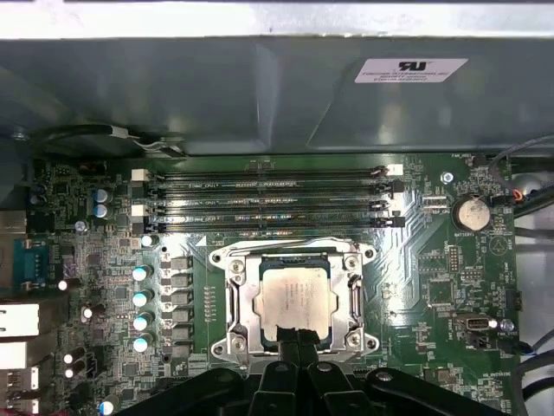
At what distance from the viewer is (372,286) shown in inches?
8.48

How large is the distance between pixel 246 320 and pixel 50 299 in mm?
111

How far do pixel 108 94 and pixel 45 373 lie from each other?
17.3 cm

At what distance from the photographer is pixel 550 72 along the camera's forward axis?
110 mm

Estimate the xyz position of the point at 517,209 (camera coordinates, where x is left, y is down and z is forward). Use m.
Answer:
(-0.165, -0.003, 0.231)

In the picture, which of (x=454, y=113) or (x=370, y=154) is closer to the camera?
(x=454, y=113)

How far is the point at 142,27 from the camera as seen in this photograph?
65 mm

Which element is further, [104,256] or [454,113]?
[104,256]

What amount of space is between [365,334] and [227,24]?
0.645 ft

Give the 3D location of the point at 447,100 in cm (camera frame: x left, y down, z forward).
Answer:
(-6.7, -4.4, 13.2)

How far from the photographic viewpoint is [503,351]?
0.217m

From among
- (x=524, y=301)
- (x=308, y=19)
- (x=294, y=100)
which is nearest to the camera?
(x=308, y=19)

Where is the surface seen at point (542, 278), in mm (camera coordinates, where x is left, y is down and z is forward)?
(-184, 45, 234)

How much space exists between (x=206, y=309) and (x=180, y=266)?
0.103ft

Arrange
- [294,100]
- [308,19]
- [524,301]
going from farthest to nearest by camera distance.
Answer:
[524,301], [294,100], [308,19]

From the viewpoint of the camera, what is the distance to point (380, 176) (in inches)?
8.31

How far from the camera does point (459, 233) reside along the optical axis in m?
0.219

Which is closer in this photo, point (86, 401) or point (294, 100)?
point (294, 100)

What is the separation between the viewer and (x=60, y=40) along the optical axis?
0.214 ft

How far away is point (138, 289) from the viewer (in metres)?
0.210

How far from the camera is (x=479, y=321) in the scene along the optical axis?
205mm

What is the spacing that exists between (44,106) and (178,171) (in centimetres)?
8.8

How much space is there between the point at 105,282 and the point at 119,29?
0.181m
